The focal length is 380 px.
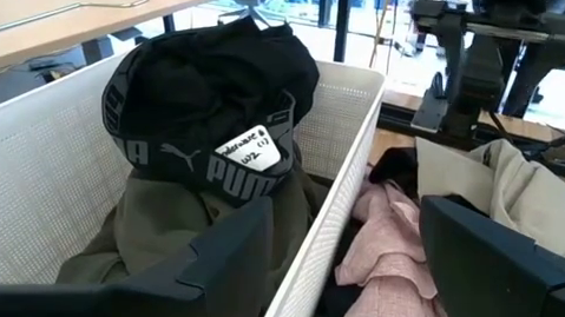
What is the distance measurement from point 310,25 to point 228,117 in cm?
336.8

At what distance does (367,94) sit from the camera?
0.43 metres

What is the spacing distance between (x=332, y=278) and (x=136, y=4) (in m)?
1.24

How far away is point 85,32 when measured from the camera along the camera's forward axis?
1056 mm

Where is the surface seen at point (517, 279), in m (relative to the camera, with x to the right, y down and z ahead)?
(0.039, 0.020, 0.060)

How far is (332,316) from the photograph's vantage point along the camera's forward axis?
0.37m

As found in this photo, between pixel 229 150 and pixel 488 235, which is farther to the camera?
pixel 229 150

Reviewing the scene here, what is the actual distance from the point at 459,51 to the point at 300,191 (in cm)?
23.9

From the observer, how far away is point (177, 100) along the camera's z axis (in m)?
0.33

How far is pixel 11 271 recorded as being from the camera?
14.51 inches

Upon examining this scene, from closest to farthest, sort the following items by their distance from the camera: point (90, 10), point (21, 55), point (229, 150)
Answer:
point (229, 150), point (21, 55), point (90, 10)

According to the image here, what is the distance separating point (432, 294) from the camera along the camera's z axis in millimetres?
333

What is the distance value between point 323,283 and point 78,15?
46.21 inches

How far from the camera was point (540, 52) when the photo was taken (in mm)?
374

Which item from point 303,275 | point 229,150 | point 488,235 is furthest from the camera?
point 229,150

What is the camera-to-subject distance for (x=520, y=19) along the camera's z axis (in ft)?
1.23

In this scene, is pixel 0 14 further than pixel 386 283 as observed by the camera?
Yes

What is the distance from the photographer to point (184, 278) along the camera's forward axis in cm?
6.3

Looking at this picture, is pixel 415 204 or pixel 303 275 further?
pixel 415 204

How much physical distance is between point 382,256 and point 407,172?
119mm

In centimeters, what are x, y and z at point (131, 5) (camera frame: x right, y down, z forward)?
(-50.5, -51.6, 129.5)

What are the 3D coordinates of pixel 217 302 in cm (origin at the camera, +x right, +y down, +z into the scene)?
(-1.1, 2.4, 6.5)

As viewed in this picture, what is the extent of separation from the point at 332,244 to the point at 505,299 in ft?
0.92
